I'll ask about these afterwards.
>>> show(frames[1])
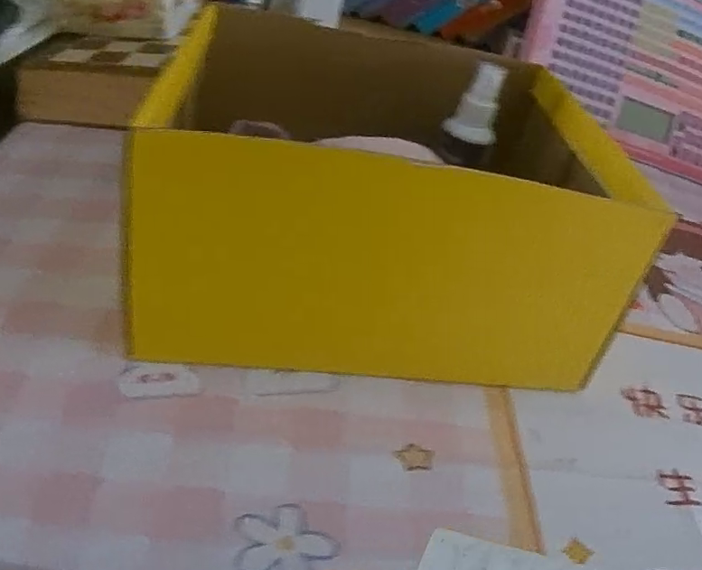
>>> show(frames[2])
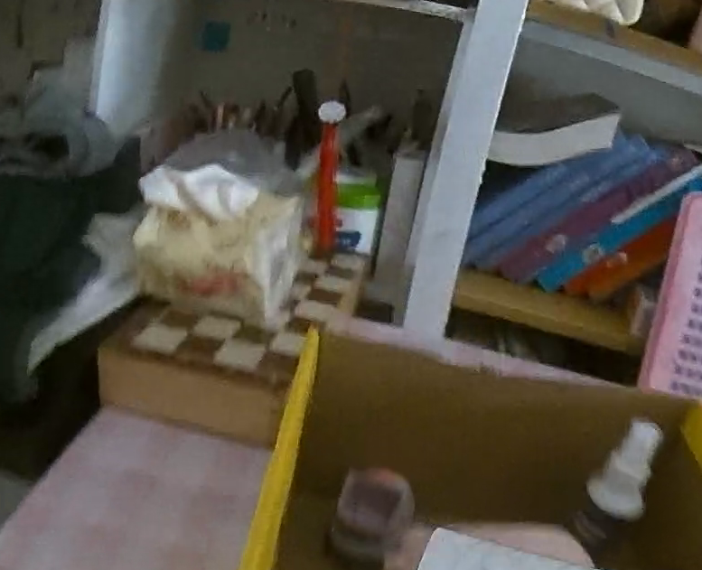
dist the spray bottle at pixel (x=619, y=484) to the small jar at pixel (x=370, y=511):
5.4 inches.
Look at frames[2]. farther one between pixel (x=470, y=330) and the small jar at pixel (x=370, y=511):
Pixel (x=470, y=330).
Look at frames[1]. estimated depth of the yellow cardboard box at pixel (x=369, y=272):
11.6 inches.
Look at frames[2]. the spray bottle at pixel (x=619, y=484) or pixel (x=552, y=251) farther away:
Pixel (x=552, y=251).
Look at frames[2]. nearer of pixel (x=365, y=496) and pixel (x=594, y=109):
Pixel (x=365, y=496).
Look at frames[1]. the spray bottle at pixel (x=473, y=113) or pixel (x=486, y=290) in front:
Pixel (x=486, y=290).
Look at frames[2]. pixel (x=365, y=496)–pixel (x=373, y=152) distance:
19.9 inches.
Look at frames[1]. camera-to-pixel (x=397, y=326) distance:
12.4 inches.
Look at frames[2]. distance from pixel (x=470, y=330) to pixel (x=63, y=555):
18.7 inches.
